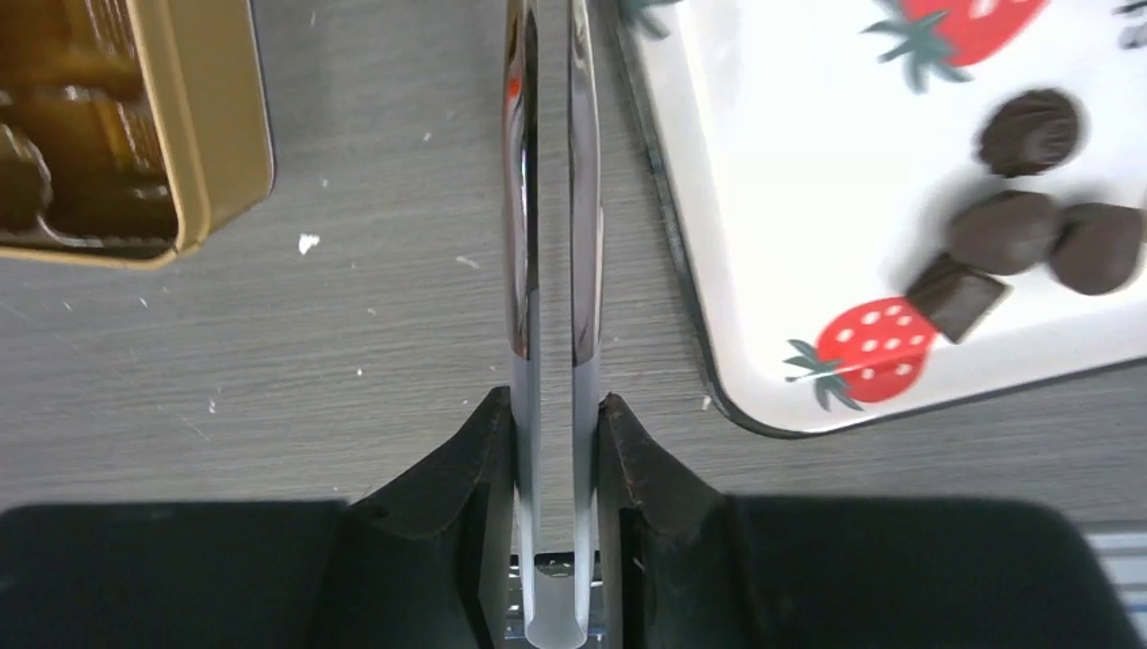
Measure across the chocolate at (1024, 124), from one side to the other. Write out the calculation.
True size ≈ 2.6 cm
Edges: (1014, 99), (1043, 170)
Size in the image = √((1043 - 1014)² + (170 - 99)²) = 77 px
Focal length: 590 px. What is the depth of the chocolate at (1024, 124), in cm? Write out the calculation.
Distance from the camera = focal length · true size / size in the image = 590 · 2.6 / 77 = 19.9 cm
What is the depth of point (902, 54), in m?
0.19
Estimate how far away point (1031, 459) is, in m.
0.28
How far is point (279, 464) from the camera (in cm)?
29.6
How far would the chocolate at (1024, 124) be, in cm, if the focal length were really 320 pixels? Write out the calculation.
Distance from the camera = focal length · true size / size in the image = 320 · 2.6 / 77 = 10.8 cm
